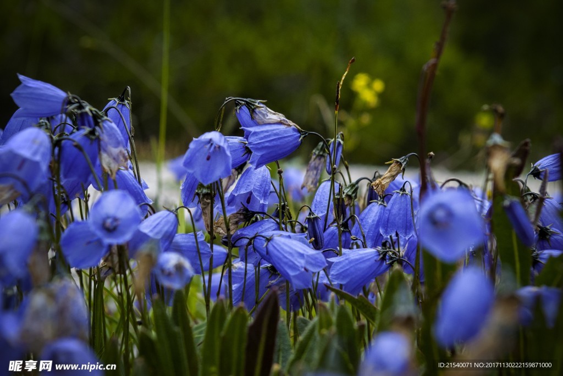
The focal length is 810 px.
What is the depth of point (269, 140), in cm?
31.6
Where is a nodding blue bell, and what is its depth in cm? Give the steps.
Location: (315, 230)
Edges: (311, 210), (319, 249)
Size in the image = √((319 − 311)² + (249 − 210)²) = 40 px
Physical size ≈ 1.6 cm
Distance = focal length × physical size / size in the image = 810 × 1.6 / 40 = 32.4 cm
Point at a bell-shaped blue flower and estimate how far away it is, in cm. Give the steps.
Location: (463, 307)
Edges: (444, 346), (481, 271)
Size in the image = √((481 − 444)² + (346 − 271)²) = 84 px
Physical size ≈ 2.0 cm
Distance = focal length × physical size / size in the image = 810 × 2.0 / 84 = 19.3 cm
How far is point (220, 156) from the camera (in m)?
0.296
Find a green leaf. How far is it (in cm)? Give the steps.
Location: (396, 301)
Edges: (388, 329), (402, 270)
Size in the image = √((402 − 388)² + (329 − 270)²) = 61 px
Physical size ≈ 1.8 cm
Distance = focal length × physical size / size in the image = 810 × 1.8 / 61 = 23.9 cm
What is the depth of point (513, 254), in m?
0.267
